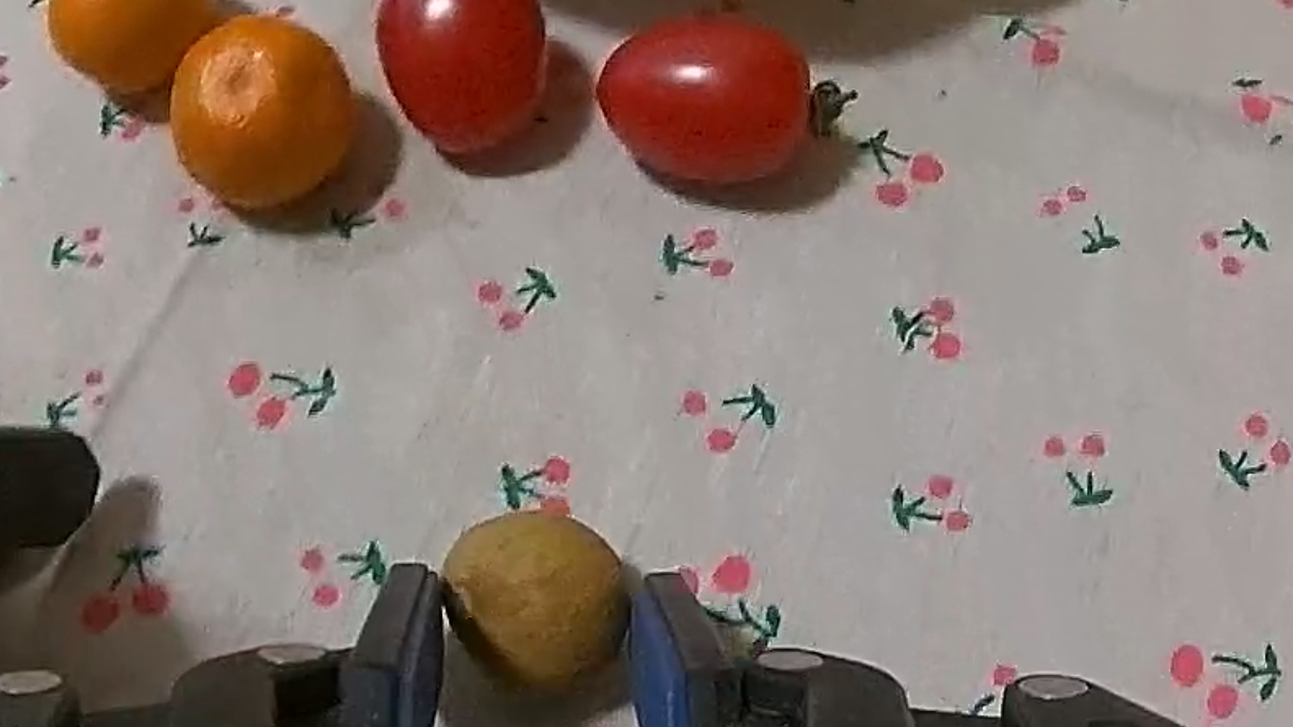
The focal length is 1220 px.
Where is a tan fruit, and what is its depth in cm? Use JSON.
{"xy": [531, 585], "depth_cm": 14.0}
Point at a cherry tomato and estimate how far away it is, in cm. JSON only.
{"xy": [457, 33], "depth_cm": 20.7}
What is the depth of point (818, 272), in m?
0.204
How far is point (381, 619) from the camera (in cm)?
12.6
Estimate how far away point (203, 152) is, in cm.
20.8
